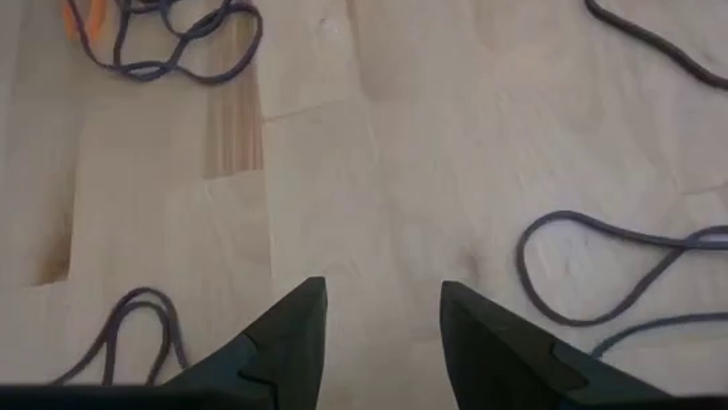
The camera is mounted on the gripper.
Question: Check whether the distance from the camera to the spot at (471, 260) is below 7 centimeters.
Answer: no

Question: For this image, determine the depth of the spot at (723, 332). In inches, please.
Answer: I'd estimate 5.0 inches.

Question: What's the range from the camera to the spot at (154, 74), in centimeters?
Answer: Maybe 20.2 centimeters.

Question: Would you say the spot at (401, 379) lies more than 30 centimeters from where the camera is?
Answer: no

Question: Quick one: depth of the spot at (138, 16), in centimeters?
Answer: I'd estimate 21.7 centimeters.

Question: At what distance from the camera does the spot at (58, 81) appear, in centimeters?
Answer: Depth: 21.6 centimeters.

